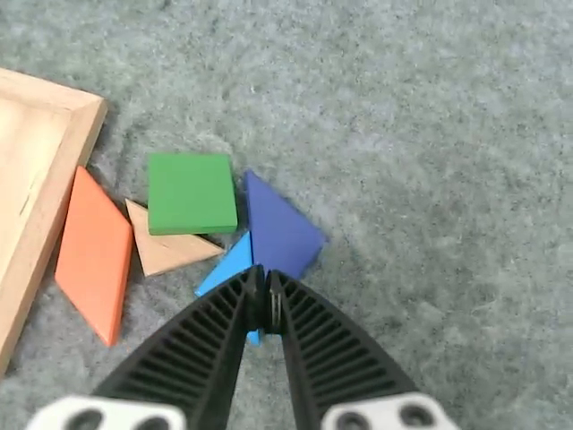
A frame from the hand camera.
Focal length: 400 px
<question>Can you tell if the dark blue triangle near column 278, row 225 is more than 31 cm away from the camera?</question>
<answer>no</answer>
<question>Can you tell if the point at column 538, row 399 is more than 10 cm away from the camera?</question>
<answer>yes</answer>
<question>Can you tell if the light blue triangle near column 228, row 263 is more than 9 cm away from the camera?</question>
<answer>yes</answer>
<question>Can you tell if the orange parallelogram near column 92, row 253 is more than 7.2 cm away from the camera?</question>
<answer>yes</answer>
<question>Can you tell if the tan triangle near column 166, row 250 is more than 40 cm away from the camera?</question>
<answer>no</answer>
<question>Can you tell if the point at column 453, row 149 is more than 40 cm away from the camera?</question>
<answer>no</answer>
<question>From the viewpoint of this shot, is the green square near column 190, row 192 under 10 cm away?</question>
<answer>no</answer>
